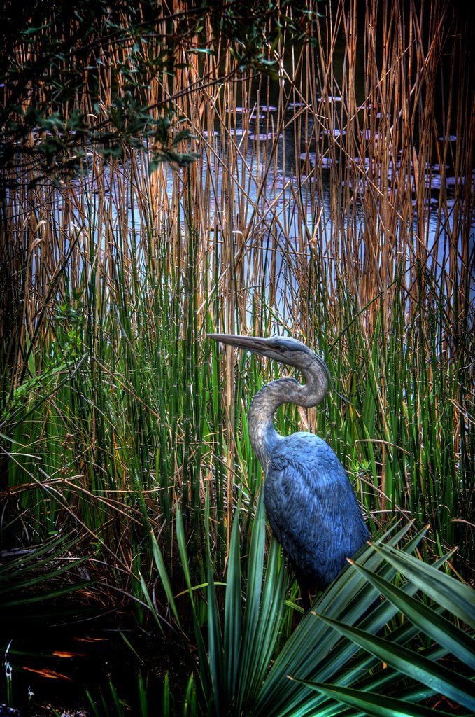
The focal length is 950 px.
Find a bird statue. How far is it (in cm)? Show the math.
Position in the image: (301, 471)
Edge pixels: (271, 337), (329, 583)
Size in the image = √((329 - 271)² + (583 - 337)²) = 253 px
Real size ≈ 62.0 cm
Distance = focal length · real size / size in the image = 950 · 62.0 / 253 = 232.8 cm
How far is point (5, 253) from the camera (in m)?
2.94
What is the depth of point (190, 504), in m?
2.69
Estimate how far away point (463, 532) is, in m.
2.71
